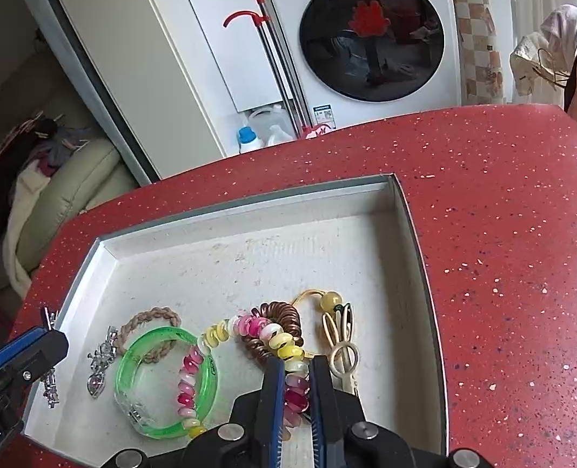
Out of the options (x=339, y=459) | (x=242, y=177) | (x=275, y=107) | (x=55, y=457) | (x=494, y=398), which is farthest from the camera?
(x=275, y=107)

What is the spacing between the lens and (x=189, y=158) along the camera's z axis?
3.466 feet

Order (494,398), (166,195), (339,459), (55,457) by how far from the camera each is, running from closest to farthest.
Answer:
(339,459), (494,398), (55,457), (166,195)

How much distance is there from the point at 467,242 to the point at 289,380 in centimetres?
16.9

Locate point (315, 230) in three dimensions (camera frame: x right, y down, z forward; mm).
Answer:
(21, -3, 263)

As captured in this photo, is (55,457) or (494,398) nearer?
(494,398)

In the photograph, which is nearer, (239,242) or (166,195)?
(239,242)

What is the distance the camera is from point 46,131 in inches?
37.93

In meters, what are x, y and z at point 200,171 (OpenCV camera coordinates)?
(-0.110, -0.080, 0.406)

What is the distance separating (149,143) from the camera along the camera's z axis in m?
1.013

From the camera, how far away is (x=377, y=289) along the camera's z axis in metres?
0.208

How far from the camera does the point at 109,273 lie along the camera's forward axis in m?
0.310

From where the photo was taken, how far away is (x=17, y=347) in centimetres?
14.4

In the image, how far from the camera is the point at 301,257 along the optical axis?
0.808 feet

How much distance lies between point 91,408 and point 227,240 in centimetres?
18.4

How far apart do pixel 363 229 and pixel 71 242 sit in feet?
1.333

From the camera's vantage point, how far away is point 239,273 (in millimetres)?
252

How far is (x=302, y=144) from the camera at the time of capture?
0.378m

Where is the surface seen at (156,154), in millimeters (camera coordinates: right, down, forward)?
(-440, -281, 1042)

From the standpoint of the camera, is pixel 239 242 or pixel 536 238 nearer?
pixel 536 238

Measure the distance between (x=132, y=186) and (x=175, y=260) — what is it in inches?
40.58

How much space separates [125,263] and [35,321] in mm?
161

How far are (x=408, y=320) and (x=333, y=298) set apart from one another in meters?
0.048
